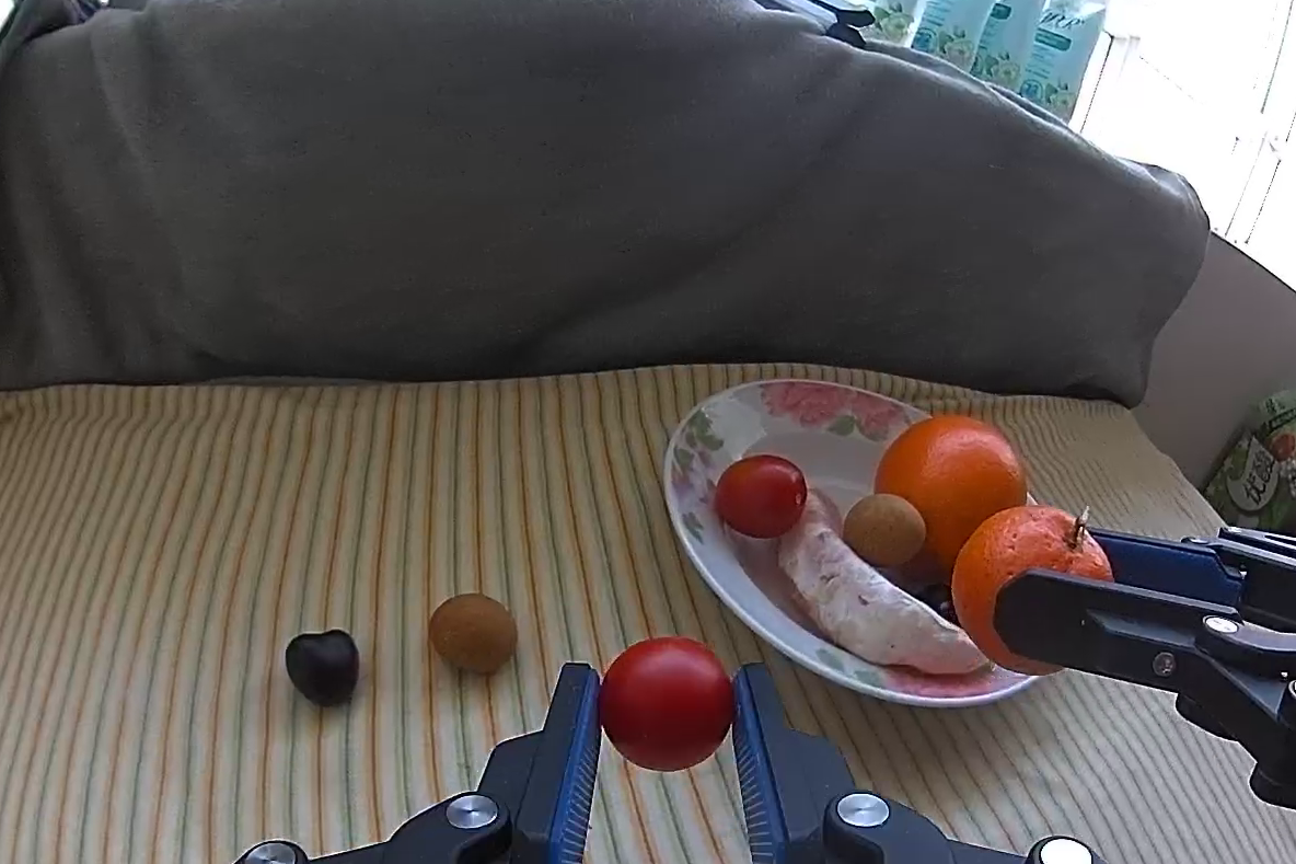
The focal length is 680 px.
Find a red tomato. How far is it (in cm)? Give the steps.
Pixel: (664, 689)
Edge pixels: (666, 637), (666, 770)
Span in pixels = 770 - 637 = 133 px
True span: about 2.4 cm
Distance = focal length * true span / span in pixels = 680 * 2.4 / 133 = 12.3 cm
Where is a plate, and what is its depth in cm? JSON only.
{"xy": [834, 432], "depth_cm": 31.2}
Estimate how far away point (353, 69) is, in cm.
19.1
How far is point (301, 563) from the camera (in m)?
0.216
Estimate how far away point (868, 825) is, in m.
0.075
